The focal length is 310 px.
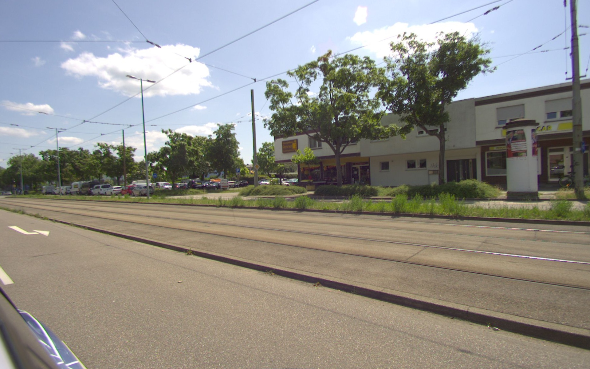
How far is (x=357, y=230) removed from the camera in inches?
315

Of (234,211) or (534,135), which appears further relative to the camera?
(534,135)

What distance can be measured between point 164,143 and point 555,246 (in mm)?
46213

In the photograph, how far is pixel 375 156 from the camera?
31673mm

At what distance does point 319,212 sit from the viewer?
12577 mm

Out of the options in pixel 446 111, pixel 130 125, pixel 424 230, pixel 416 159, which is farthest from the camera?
pixel 416 159

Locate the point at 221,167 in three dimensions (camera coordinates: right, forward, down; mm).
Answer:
(-10204, 45098, -2299)

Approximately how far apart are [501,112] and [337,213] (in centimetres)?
1898

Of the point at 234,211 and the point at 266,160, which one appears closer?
the point at 234,211

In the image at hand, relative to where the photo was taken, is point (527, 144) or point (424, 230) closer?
point (424, 230)

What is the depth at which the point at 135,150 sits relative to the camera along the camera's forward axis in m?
59.3

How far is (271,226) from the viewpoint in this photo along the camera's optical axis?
31.5 feet

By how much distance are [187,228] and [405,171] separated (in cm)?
2455

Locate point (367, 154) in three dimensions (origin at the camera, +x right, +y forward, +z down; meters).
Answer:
(7.62, 30.16, -2.77)

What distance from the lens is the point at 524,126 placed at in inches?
654

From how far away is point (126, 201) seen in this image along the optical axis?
26.0 metres

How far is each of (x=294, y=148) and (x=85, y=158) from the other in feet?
179

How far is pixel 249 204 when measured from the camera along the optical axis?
16.5 m

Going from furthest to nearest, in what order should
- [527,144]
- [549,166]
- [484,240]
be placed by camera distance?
[549,166]
[527,144]
[484,240]

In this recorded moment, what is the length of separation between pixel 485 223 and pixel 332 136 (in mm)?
16182

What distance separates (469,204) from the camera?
32.8 feet

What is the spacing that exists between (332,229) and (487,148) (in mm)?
23132

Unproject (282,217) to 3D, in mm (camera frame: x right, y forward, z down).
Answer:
(-306, 11663, 1258)
